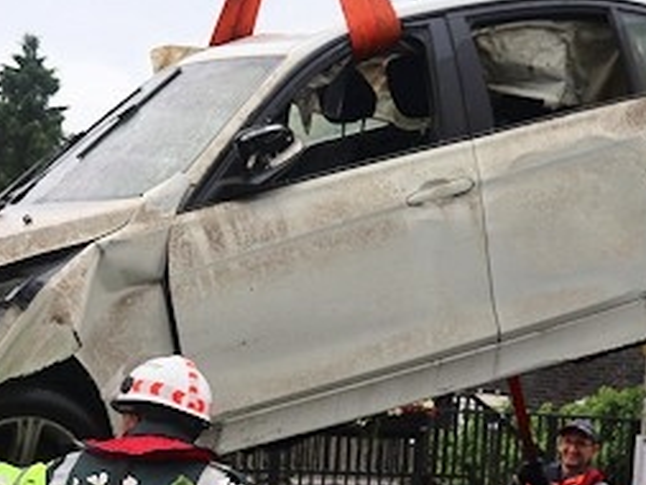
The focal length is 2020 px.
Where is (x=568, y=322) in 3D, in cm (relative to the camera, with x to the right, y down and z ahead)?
(88, 29, 739)

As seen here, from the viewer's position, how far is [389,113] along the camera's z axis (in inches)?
290

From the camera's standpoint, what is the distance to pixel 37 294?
6444 millimetres

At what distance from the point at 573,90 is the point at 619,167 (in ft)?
1.31

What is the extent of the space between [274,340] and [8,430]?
96 centimetres

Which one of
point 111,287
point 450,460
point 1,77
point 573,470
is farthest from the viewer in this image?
point 1,77

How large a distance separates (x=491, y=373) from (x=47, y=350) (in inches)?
66.9

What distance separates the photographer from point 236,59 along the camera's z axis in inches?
292

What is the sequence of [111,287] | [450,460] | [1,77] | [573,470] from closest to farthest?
1. [111,287]
2. [573,470]
3. [450,460]
4. [1,77]

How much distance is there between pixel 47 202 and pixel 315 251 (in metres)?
1.00

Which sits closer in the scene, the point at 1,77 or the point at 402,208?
the point at 402,208

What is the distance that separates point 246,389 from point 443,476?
10298mm

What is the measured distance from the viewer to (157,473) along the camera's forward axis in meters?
5.07

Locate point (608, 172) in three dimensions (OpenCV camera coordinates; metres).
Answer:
(1.03, -0.25, 7.43)

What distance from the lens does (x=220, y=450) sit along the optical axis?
22.5ft

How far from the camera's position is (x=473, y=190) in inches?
282

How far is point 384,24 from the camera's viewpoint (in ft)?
23.3

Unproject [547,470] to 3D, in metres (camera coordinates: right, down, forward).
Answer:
(1.17, 1.20, 10.70)

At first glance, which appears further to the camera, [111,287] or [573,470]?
[573,470]

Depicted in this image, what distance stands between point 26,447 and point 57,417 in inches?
5.6

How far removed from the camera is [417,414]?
52.2 ft

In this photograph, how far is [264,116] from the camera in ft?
22.7
